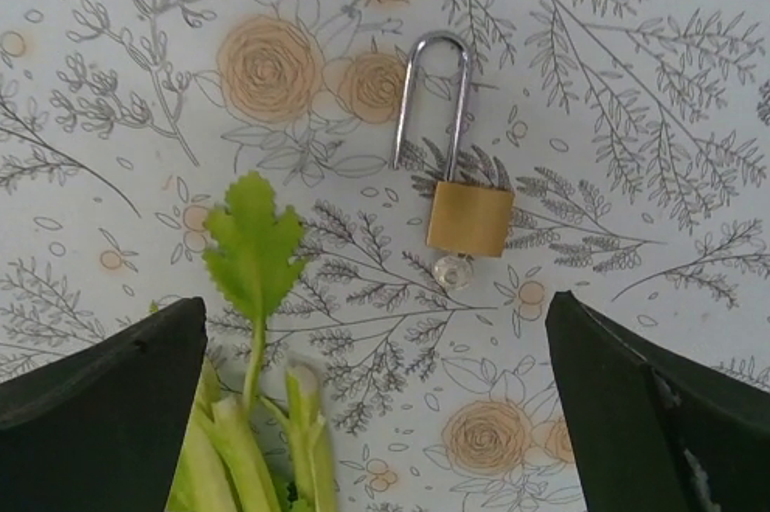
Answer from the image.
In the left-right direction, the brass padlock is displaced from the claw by 3.4 centimeters right.
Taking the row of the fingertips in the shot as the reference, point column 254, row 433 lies below it.
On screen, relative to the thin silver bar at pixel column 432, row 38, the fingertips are lower.
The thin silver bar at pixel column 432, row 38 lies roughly 11.7 centimeters from the fingertips.
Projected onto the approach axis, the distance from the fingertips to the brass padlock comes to 7.2 centimeters.
